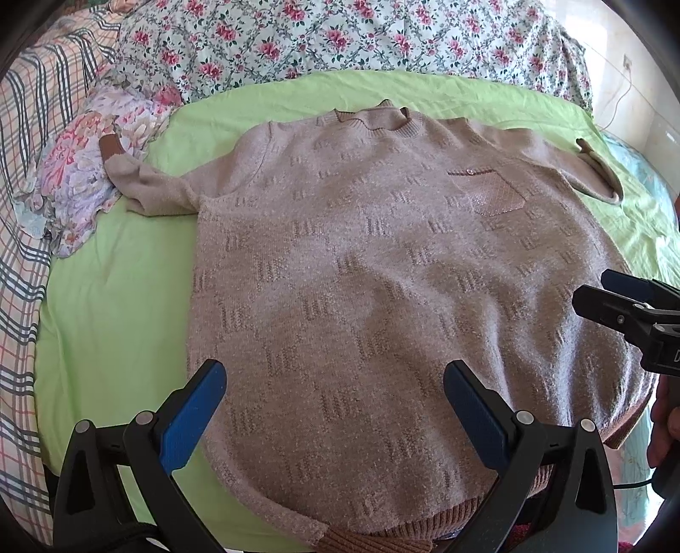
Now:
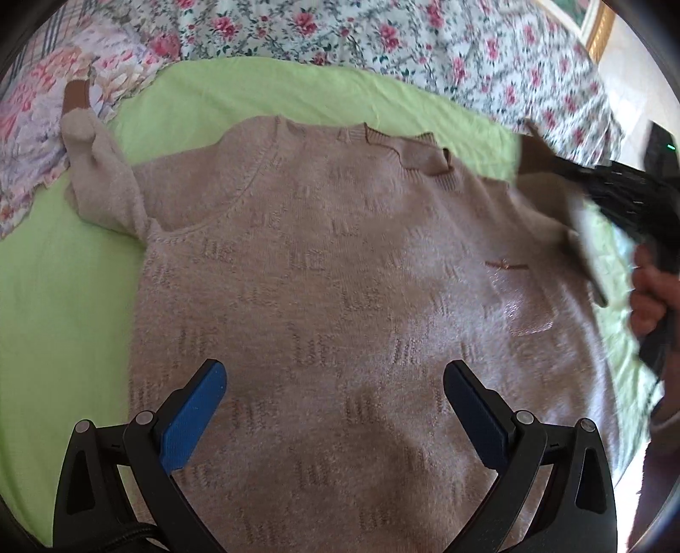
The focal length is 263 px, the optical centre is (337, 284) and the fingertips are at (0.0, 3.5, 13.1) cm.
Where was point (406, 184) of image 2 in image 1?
[373, 139]
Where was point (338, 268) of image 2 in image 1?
[324, 192]
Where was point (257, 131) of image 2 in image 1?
[258, 134]
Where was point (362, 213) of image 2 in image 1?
[340, 162]
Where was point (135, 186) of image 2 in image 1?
[184, 181]
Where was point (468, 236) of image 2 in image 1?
[431, 160]
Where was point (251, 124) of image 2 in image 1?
[253, 131]
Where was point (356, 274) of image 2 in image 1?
[335, 192]
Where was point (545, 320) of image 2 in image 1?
[516, 201]
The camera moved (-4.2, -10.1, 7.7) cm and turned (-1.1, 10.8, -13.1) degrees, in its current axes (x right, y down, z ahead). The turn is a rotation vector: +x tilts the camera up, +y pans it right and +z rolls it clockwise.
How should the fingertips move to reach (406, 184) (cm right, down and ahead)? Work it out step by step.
Same point in image 1: (373, 139)
Lens distortion: too large to triangulate
Depth ≈ 28.4 cm
Right of the camera ≈ 8.2 cm
Down from the camera ≈ -11.8 cm
Offset = (right, down, depth) − fingertips = (8.2, -11.8, 28.4) − (0.0, 3.5, 13.1) = (8.2, -15.3, 15.3) cm
Between the fingers? no
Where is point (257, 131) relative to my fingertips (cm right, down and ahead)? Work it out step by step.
Same point in image 1: (258, 134)
Lens distortion: too large to triangulate
Depth ≈ 23.6 cm
Right of the camera ≈ -8.5 cm
Down from the camera ≈ -16.3 cm
Offset = (right, down, depth) − fingertips = (-8.5, -16.3, 23.6) − (0.0, 3.5, 13.1) = (-8.5, -19.8, 10.5) cm
Between the fingers? no
